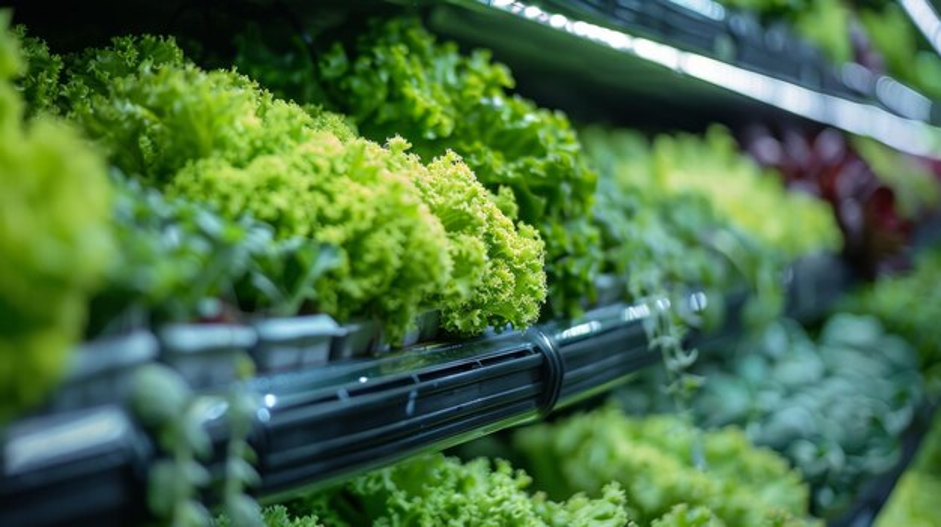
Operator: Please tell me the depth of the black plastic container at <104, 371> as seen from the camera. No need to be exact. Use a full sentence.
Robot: The distance between the lens and the black plastic container at <104, 371> is 32 in.
